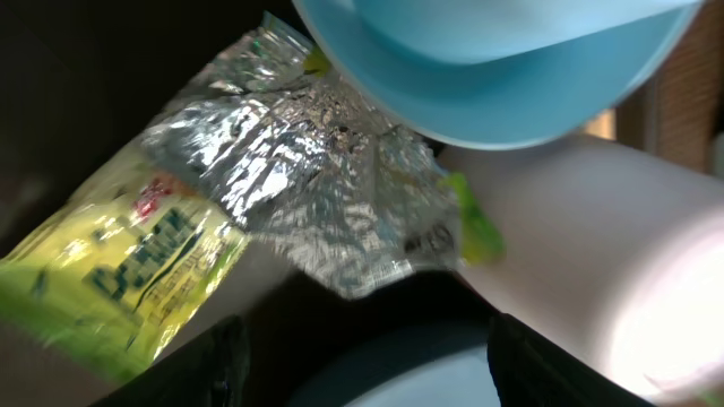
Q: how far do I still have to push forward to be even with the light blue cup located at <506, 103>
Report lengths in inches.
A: 1.5 inches
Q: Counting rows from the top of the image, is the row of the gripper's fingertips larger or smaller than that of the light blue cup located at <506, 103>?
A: larger
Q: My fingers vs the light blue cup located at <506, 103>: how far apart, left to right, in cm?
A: 4.2 centimetres to the right
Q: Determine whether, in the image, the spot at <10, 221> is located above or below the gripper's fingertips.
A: above
